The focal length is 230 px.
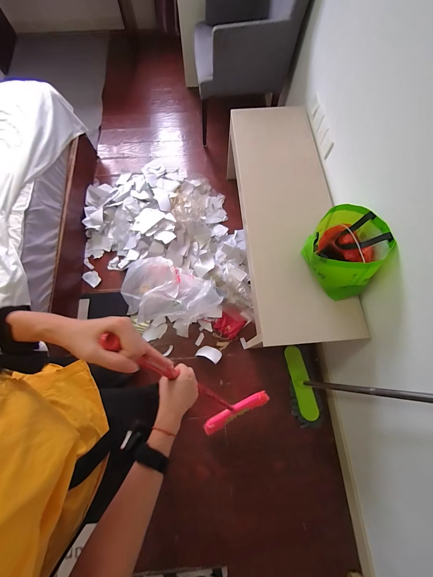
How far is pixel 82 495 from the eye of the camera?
0.346m

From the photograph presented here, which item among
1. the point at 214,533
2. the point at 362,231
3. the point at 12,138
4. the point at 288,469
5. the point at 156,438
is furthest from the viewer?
the point at 12,138

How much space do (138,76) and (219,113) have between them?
49.77 inches

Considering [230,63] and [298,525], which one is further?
[230,63]

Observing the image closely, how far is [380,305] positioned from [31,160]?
179.6 cm

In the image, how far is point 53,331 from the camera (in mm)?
303

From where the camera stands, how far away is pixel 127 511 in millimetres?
319

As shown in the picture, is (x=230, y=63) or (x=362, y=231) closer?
(x=362, y=231)

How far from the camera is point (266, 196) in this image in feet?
4.868

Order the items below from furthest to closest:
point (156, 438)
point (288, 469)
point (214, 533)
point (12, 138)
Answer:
point (12, 138)
point (288, 469)
point (214, 533)
point (156, 438)

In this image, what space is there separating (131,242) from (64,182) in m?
0.518

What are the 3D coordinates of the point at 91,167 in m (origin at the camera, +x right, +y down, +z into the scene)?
(-0.922, -0.888, 1.688)

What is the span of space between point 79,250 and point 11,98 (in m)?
0.893

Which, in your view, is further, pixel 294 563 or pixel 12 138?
pixel 12 138

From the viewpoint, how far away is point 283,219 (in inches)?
57.01

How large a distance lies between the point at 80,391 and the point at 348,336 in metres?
0.861

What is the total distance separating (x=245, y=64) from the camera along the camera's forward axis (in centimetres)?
125.6

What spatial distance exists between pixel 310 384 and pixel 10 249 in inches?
59.07

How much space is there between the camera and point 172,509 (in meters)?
1.128

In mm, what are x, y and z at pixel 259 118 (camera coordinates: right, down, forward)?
(231, -919, 1241)

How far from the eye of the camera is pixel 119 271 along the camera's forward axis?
1465 mm

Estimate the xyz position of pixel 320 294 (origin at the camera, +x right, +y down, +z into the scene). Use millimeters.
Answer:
(432, 25, 952)

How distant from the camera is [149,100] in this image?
2017 millimetres
